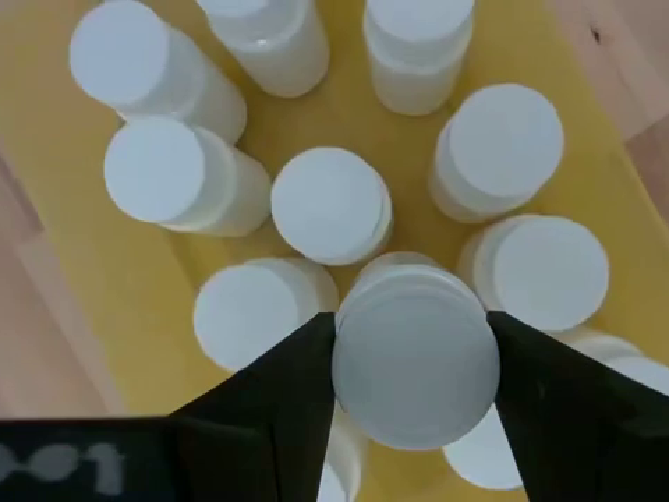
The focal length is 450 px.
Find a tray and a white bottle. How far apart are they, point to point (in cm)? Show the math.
Tray: pixel (138, 267), depth ~ 22.1 cm
White bottle: pixel (144, 70), depth ~ 14.7 cm
Offset in the image plane ~ 7.8 cm
Depth offset = 22.1 - 14.7 = 7.4 cm
Total distance = sqrt(offset in the image plane**2 + depth offset**2) = sqrt(7.8**2 + 7.4**2) = 10.8 cm
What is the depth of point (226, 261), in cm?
21.8
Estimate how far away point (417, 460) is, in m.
0.211
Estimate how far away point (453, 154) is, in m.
0.141
